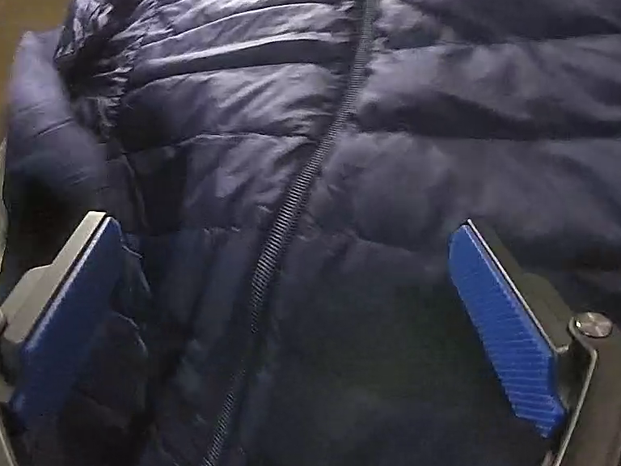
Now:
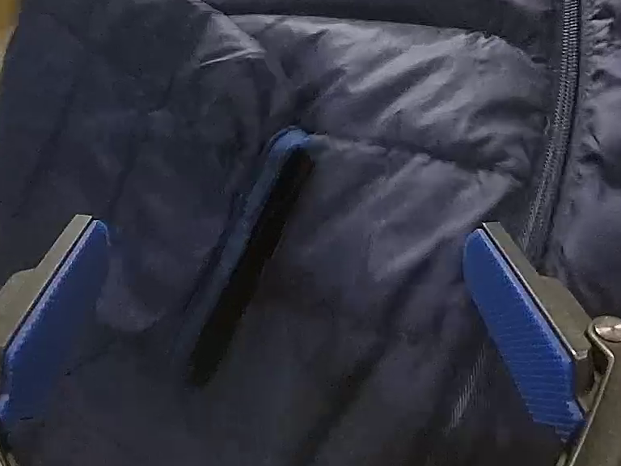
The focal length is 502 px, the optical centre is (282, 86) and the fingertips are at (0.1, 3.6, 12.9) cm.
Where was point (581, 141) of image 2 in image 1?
[347, 110]
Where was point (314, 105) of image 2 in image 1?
[199, 120]
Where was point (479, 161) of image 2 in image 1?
[284, 131]
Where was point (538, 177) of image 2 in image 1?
[324, 137]
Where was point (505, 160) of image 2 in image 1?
[301, 129]
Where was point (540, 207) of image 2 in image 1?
[321, 153]
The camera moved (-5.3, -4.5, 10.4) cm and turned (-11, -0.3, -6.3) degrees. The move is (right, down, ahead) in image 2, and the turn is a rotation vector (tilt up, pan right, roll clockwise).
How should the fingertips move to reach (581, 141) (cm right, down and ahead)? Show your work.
Same point in image 1: (347, 110)
Lens distortion: too large to triangulate
Depth by eye: about 12.2 cm
Right of the camera: about 8.4 cm
Down from the camera: about 1.6 cm
Offset = (right, down, depth) - fingertips = (8.4, 1.6, 12.2) - (0.1, 3.6, 12.9) = (8.3, -2.0, -0.7) cm
Between the fingers? no
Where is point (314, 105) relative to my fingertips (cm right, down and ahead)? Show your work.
Same point in image 1: (199, 120)
Lens distortion: small
Corrected for the turn = (199, 120) rotated by (11, 0.3, 6.3) degrees = (203, 14)
Parallax in x = 203 - 314 = -111 px
Pixels from centre = 203 - 282 = -79 px
Depth = (focal length * move right - pixels from centre * move ahead) / parallax = (502 * (-5.3) - (-79) * 10.4) / (-111) = (-2660.6 - (-821.6)) / (-111) = -1839 / (-111) = 16.6 cm
Right of the camera = (x - centre x) * depth / focal length = (314 - 282) * 16.6 / 502 = 1.1 cm
Down from the camera = (y - centre y) * depth / focal length = (105 - 86) * 16.6 / 502 = 0.6 cm
Offset = (right, down, depth) - fingertips = (1.1, 0.6, 16.6) - (0.1, 3.6, 12.9) = (1.0, -3.0, 3.7) cm
Between the fingers? no
